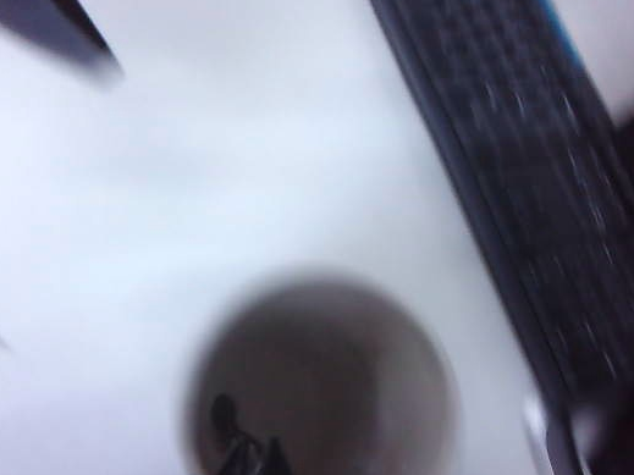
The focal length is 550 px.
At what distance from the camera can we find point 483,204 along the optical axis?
329 mm

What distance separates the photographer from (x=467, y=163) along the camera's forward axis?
336 millimetres

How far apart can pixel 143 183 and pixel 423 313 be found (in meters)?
0.171

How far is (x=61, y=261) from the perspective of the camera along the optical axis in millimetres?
269

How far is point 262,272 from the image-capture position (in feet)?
0.976

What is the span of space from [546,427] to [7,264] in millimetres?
289

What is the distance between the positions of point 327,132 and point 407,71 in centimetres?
6.9

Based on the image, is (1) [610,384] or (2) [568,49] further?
(2) [568,49]

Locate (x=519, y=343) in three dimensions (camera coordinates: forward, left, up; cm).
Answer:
(32.9, -11.9, -6.2)

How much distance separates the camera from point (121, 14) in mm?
331

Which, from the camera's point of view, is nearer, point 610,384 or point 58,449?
point 58,449

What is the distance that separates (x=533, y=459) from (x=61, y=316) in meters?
0.256

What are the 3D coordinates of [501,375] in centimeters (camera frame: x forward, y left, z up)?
(31.8, -10.5, -7.8)

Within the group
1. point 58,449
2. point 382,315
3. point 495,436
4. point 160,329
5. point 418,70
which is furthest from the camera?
point 418,70

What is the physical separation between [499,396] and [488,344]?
28mm

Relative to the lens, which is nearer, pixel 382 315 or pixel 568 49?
pixel 382 315

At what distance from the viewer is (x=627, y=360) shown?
313mm

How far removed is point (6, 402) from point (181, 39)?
0.220 m

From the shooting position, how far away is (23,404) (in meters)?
0.243

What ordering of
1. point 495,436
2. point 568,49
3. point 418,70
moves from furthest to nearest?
1. point 568,49
2. point 418,70
3. point 495,436

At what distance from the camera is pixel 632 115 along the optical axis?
283mm

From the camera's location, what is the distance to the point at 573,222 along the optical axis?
0.340 m

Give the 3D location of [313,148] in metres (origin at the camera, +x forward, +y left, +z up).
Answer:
(0.336, 0.002, 0.054)
